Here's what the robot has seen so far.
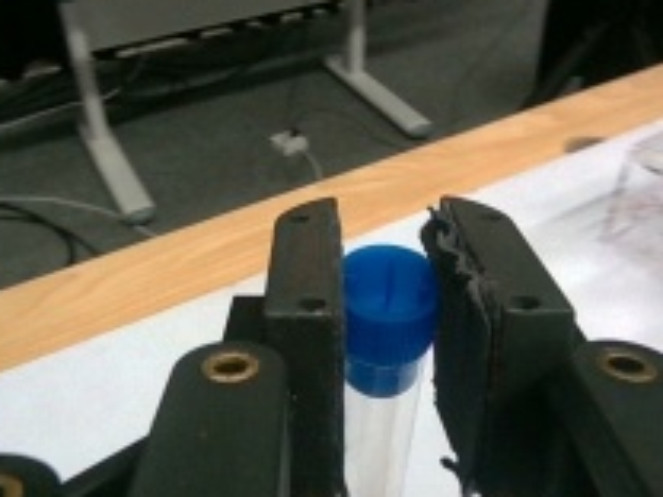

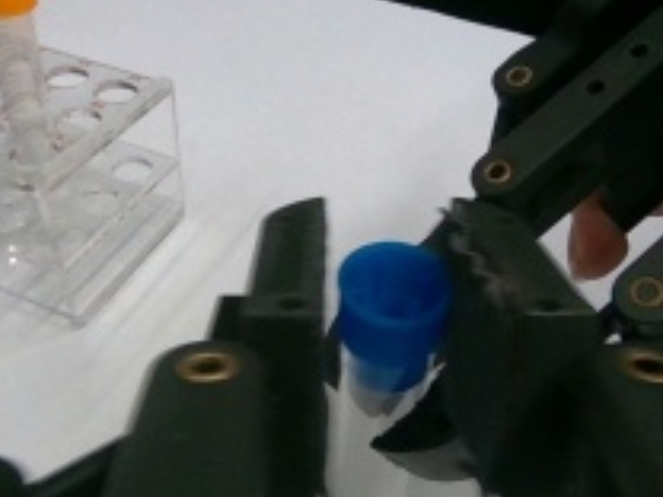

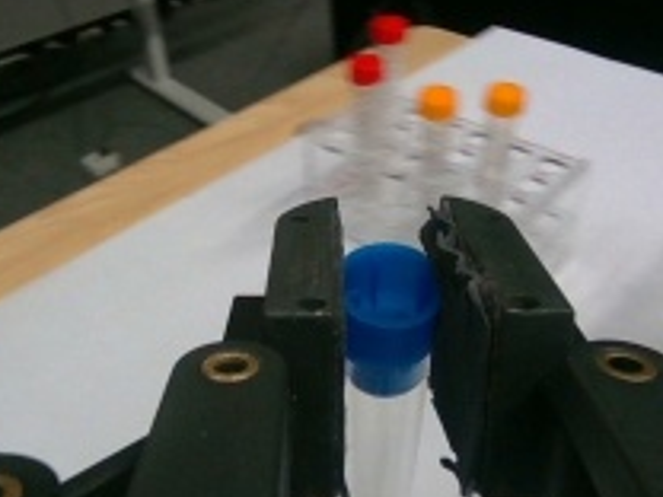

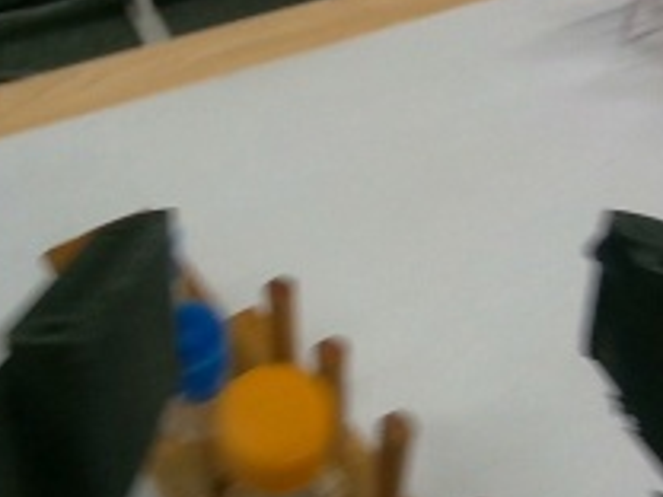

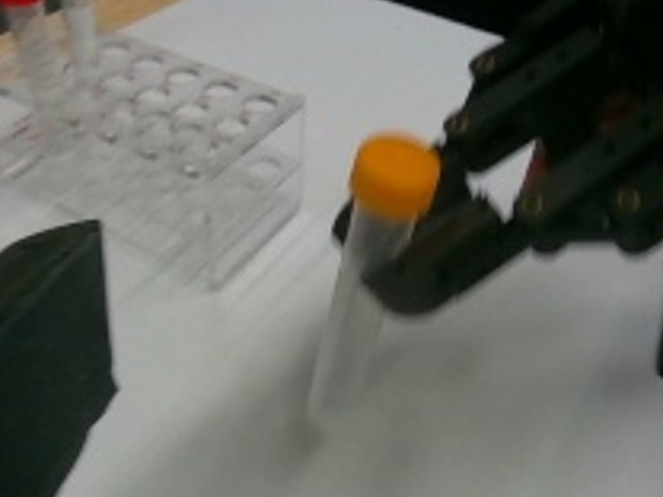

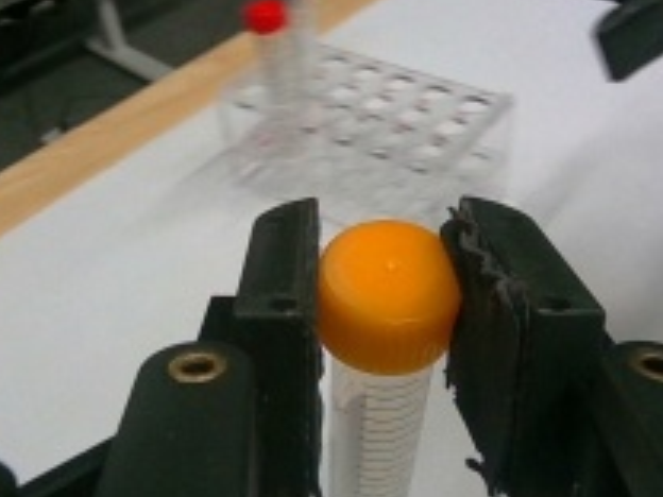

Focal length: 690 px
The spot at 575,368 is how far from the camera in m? It's 0.07 m away.
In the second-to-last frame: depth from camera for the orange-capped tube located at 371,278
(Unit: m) The camera is 0.18 m from the orange-capped tube located at 371,278.
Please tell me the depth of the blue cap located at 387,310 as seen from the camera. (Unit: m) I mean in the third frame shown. Roughly 0.09 m.
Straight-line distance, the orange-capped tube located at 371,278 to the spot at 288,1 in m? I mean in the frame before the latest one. Around 0.47 m, point to point.
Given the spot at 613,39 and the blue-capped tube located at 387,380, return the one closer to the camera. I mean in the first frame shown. The closer one is the blue-capped tube located at 387,380.
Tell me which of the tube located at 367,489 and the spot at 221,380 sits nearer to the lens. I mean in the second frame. The spot at 221,380.
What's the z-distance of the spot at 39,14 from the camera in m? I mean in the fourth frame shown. It's about 1.84 m away.
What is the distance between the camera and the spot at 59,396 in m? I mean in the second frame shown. The camera is 0.25 m from the spot at 59,396.
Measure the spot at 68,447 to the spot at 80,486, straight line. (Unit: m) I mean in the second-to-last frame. Around 0.20 m, point to point.
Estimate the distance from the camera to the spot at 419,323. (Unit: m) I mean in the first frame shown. About 0.09 m from the camera.
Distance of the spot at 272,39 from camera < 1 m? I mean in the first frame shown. no
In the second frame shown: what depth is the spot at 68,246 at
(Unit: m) Maybe 0.27 m.
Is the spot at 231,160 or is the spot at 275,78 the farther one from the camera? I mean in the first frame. the spot at 275,78
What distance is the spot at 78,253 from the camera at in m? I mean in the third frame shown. 0.50 m or so.
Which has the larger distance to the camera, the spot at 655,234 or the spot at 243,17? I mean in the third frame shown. The spot at 243,17 is the more distant one.
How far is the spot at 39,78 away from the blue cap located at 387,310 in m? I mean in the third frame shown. Just about 2.22 m.
